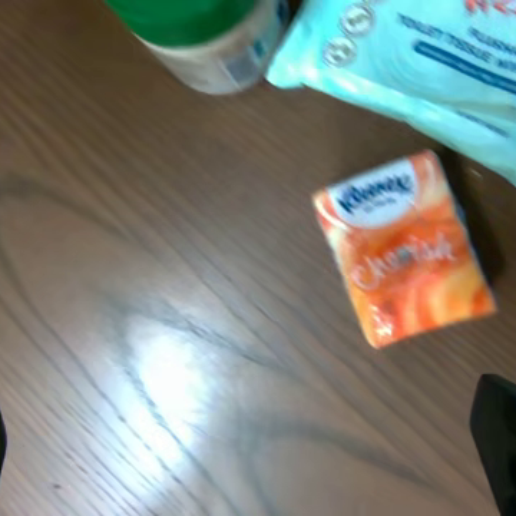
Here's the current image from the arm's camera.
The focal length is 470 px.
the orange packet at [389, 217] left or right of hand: Right.
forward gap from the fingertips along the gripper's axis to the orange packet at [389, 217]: 111 mm.
